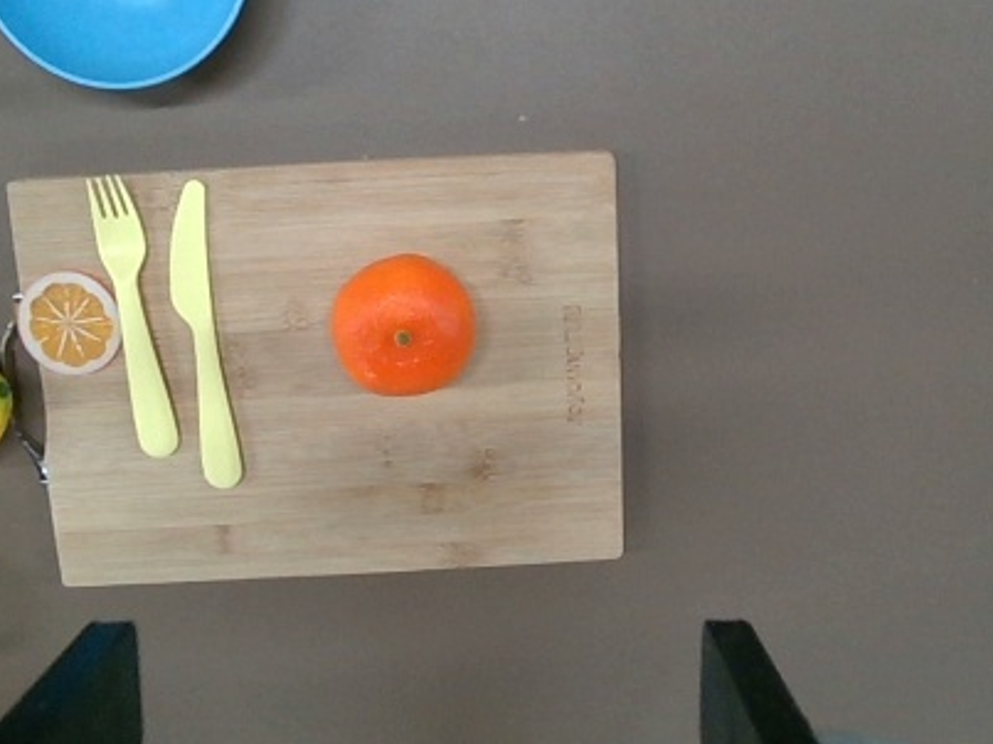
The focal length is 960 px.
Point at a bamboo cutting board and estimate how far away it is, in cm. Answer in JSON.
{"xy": [494, 469], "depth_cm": 54.9}
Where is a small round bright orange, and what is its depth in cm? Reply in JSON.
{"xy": [407, 314], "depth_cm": 47.5}
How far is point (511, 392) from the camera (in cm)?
54.1
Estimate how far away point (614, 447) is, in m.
0.549
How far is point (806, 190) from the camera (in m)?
0.540
